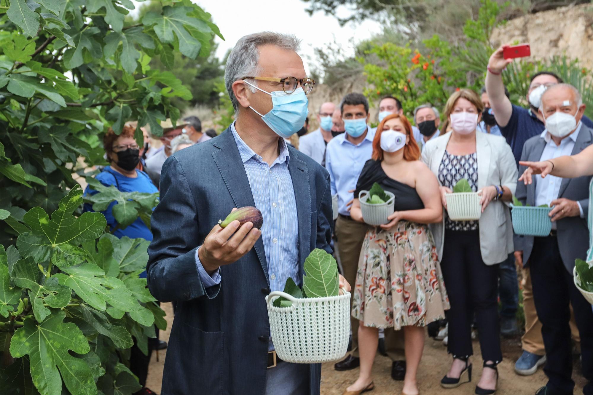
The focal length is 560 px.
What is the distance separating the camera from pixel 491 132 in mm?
5953

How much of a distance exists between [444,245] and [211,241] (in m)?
3.14

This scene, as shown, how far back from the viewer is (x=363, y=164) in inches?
209

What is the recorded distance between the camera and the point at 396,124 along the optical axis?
175 inches

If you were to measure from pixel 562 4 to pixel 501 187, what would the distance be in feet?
34.1

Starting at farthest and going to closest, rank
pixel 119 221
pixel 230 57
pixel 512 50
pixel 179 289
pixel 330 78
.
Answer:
pixel 330 78, pixel 512 50, pixel 119 221, pixel 230 57, pixel 179 289

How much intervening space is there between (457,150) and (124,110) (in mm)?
2618

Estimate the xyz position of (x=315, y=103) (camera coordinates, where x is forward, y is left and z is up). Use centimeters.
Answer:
(1852, -63, 308)

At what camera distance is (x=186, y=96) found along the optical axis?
10.7 feet

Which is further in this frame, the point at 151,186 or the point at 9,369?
the point at 151,186

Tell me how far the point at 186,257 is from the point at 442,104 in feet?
25.5

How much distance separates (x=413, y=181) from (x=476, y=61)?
15.4ft

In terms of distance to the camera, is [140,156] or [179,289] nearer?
[179,289]

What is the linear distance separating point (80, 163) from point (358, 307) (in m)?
6.69

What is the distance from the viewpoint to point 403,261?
14.2 ft

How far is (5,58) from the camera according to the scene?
2816mm

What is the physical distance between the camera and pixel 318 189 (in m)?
2.36

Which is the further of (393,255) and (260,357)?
(393,255)

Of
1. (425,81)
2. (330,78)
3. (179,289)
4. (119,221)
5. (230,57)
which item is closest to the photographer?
(179,289)

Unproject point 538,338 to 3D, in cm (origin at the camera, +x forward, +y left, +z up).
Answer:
(482, -207, -121)

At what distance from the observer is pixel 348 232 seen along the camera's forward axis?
16.6 ft

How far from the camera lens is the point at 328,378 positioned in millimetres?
4863

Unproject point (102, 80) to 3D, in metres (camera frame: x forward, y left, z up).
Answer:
(3.30, 1.13, 0.68)
